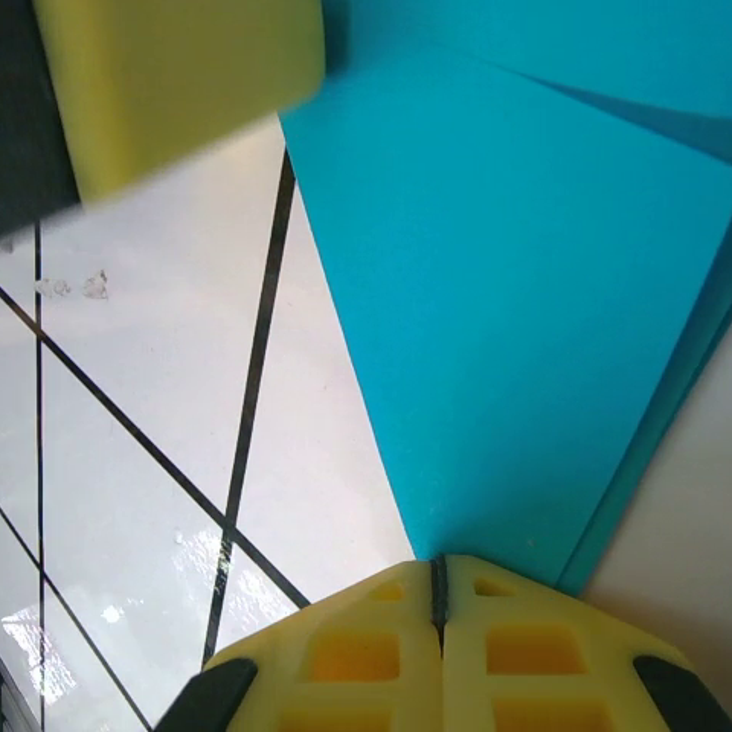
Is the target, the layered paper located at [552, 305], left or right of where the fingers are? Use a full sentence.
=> To line up with the layered paper located at [552, 305], the gripper must shift right.
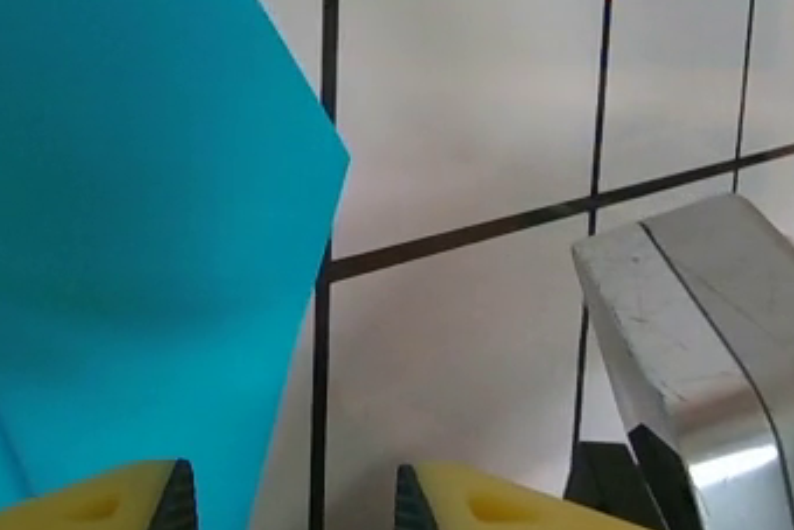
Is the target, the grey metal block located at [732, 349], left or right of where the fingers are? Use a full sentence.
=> To line up with the grey metal block located at [732, 349], the gripper must shift right.
